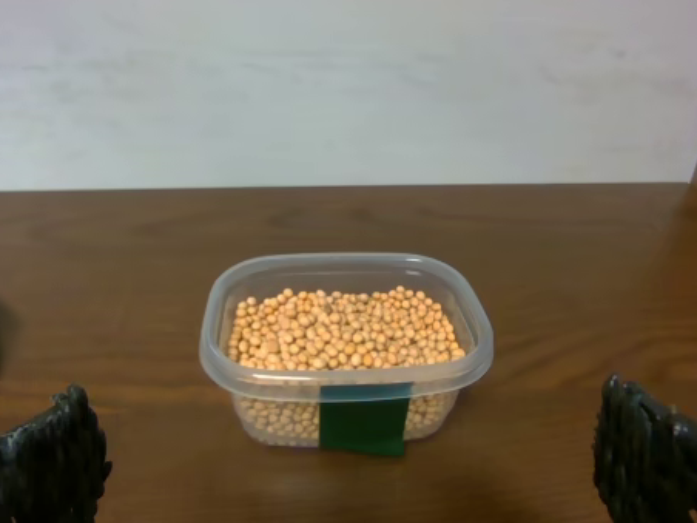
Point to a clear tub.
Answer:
(219, 349)

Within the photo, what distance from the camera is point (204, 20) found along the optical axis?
20.07 inches

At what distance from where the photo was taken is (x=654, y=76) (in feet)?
1.987

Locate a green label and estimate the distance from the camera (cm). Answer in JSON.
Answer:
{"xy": [363, 421], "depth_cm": 27.1}

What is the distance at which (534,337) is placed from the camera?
0.384 m

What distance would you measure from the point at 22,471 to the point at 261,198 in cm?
52.6

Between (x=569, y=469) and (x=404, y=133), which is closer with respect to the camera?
(x=569, y=469)

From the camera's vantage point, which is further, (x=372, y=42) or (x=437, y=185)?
(x=437, y=185)

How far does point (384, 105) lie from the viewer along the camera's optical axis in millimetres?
581

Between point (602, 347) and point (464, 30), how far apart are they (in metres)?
0.369

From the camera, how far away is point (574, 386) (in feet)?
1.115

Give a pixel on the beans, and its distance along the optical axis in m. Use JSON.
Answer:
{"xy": [343, 329], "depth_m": 0.295}

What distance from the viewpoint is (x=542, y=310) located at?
0.414m

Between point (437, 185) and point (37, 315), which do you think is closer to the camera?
point (37, 315)

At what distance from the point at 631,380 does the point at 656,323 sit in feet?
0.272

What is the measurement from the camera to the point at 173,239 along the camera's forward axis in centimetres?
49.5

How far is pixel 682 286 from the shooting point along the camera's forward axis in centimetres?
45.7

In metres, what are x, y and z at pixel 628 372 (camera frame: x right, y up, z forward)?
(0.197, -0.078, 0.355)

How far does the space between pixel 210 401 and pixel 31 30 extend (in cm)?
43.4

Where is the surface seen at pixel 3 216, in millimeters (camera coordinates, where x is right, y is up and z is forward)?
(-372, 48, 528)
